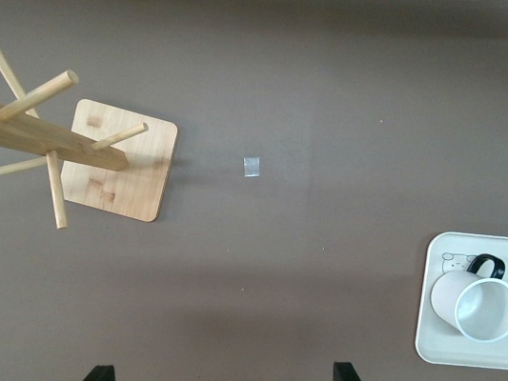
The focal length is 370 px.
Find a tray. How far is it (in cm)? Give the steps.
Pixel: (440, 343)
Opposite edges: (482, 367), (493, 236)
Size in the image = √((493 − 482)² + (367 − 236)²) = 131 px
Actual size ≈ 22.0 cm
Depth = focal length × actual size ÷ size in the image = 370 × 22.0 ÷ 131 = 62.1 cm
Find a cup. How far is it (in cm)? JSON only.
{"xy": [478, 305], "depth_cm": 60.4}
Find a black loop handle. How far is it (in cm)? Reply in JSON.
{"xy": [477, 264], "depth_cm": 57.8}
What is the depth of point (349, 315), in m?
0.606
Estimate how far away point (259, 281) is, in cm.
60.0
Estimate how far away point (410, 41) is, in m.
0.568
